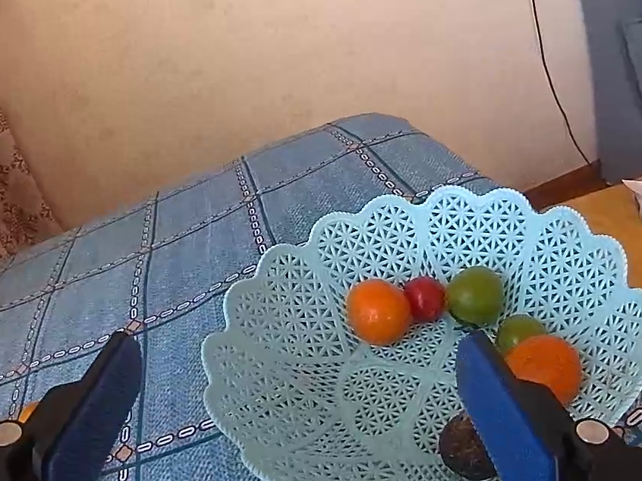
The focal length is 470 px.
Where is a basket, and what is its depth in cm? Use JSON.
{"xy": [335, 421], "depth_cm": 22.5}
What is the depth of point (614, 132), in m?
1.244
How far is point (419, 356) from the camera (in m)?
0.245
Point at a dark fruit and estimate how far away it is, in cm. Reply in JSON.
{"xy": [461, 448], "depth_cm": 16.3}
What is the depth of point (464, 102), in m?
1.248
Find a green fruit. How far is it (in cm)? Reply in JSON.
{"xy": [474, 294], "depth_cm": 23.9}
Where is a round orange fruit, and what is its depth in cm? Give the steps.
Location: (377, 308)
Opposite edges: (379, 279), (379, 345)
Apparent size = 345 - 279 = 66 px
Actual size ≈ 3.7 cm
Depth = focal length * actual size / apparent size = 470 * 3.7 / 66 = 26.3 cm
